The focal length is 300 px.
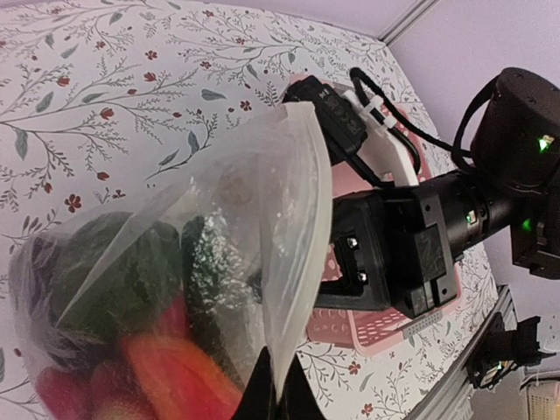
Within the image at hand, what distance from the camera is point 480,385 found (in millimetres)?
404

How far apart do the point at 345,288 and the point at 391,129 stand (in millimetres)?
98

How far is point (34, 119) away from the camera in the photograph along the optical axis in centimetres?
23.1

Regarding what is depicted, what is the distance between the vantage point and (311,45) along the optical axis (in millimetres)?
494

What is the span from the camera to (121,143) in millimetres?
273

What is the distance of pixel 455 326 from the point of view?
42.8 cm

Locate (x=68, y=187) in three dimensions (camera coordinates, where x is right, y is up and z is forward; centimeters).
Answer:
(-19.6, 1.7, 23.3)

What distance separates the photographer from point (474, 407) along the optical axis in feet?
1.284

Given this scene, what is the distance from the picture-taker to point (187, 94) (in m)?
0.331

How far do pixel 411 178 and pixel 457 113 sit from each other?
631mm

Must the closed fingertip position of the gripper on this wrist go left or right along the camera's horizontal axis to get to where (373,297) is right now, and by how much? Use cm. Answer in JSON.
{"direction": "right", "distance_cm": 5.4}

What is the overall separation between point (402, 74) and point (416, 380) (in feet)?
2.155

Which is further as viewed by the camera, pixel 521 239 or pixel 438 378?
pixel 438 378

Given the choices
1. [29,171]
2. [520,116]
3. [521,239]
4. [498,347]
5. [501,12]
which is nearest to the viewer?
[520,116]

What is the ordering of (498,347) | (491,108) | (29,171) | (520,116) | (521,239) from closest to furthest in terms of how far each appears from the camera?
(520,116) → (491,108) → (521,239) → (29,171) → (498,347)

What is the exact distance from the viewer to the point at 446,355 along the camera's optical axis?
0.395 metres

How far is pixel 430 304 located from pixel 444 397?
0.395 meters

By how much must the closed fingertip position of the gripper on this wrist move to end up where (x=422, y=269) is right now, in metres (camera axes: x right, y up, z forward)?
(0.070, 0.021, 0.038)

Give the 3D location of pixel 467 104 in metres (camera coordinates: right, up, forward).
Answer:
(0.460, 0.245, 0.592)

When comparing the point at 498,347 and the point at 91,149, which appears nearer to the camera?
the point at 91,149

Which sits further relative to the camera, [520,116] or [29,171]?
[29,171]

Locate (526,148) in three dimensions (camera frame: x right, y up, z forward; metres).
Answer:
(0.132, 0.030, 0.118)

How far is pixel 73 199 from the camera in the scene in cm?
23.2

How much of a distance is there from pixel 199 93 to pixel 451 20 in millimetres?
659

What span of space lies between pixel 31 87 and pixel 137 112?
0.447 ft

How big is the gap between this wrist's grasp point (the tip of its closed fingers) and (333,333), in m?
0.182

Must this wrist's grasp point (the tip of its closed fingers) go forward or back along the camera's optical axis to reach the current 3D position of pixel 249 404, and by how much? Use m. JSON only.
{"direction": "back", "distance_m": 0.033}
